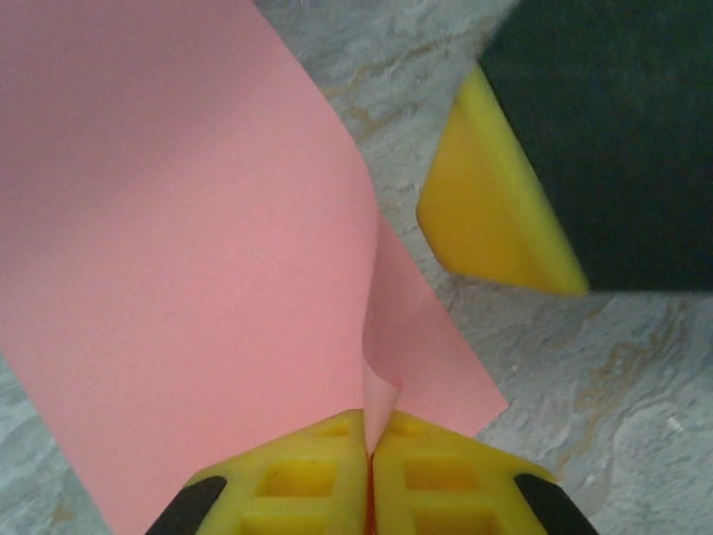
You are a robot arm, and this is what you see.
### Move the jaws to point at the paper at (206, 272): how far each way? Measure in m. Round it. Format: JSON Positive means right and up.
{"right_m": -0.04, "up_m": 0.02}

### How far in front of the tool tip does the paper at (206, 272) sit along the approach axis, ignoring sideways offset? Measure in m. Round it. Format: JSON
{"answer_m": 0.03}

